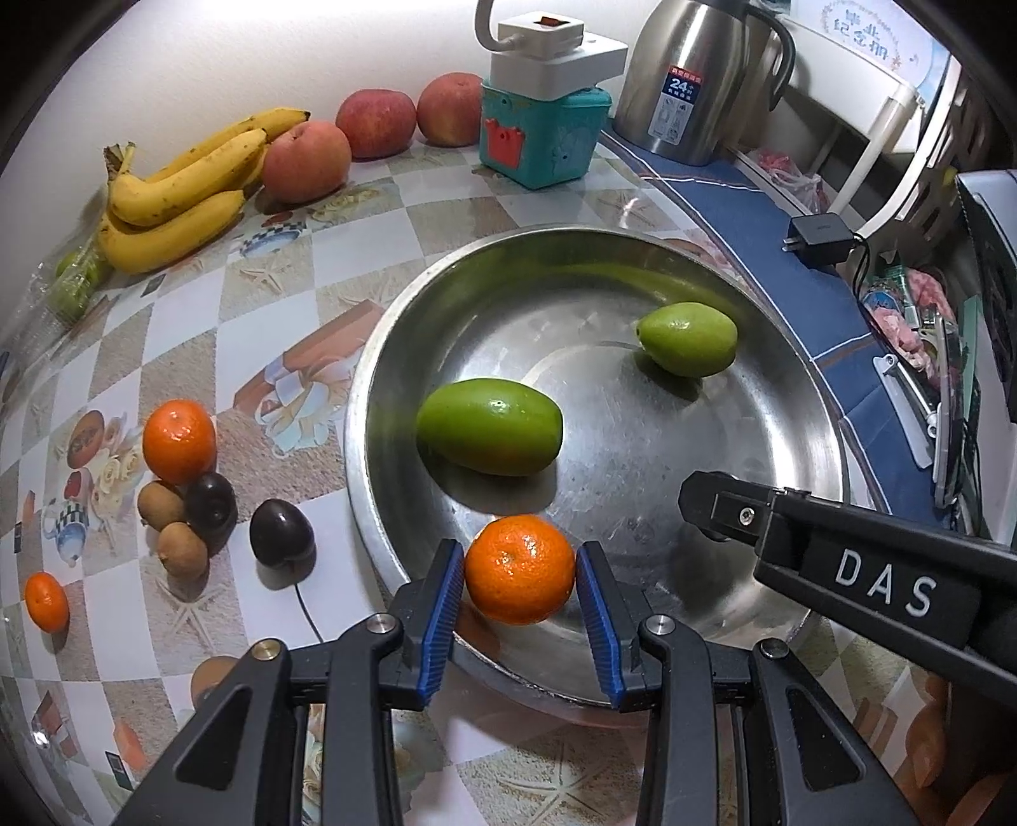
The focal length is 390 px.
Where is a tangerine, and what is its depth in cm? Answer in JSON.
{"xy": [520, 569], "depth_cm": 11.2}
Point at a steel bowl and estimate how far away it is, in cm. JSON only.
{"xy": [820, 407], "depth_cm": 16.4}
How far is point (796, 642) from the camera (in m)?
0.113
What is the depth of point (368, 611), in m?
0.136
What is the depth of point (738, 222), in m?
0.285
